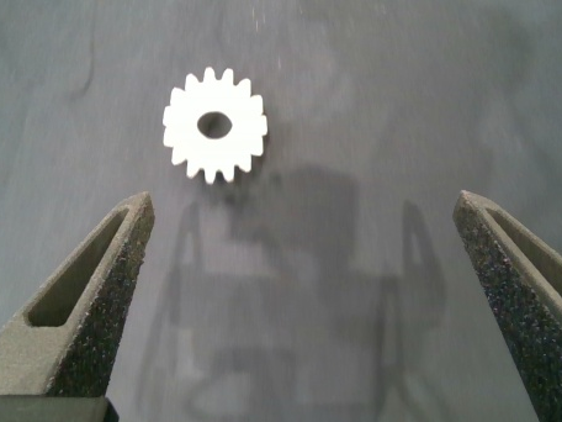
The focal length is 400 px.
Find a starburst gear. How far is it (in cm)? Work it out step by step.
Location: (213, 116)
Opposite edges: (212, 69), (217, 171)
Size in pixels = sqrt((217 - 212)^2 + (171 - 69)^2) = 102 px
True size ≈ 4.0 cm
Depth = focal length * true size / size in pixels = 400 * 4.0 / 102 = 15.7 cm
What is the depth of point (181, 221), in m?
0.19
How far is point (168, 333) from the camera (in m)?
0.20
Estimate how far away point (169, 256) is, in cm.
19.1
